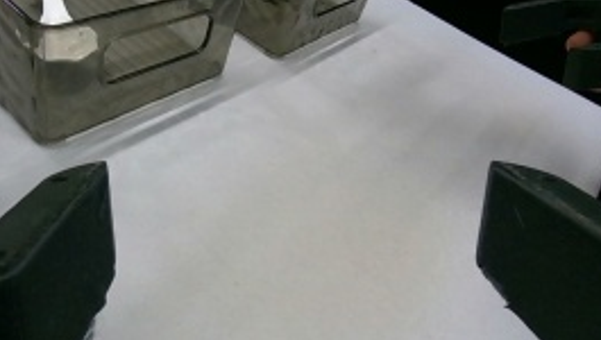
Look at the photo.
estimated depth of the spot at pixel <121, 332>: 21 centimetres
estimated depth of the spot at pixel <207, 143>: 31 centimetres
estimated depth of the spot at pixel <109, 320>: 21 centimetres
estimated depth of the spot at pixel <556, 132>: 48 centimetres
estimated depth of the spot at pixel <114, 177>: 26 centimetres
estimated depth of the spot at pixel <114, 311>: 21 centimetres
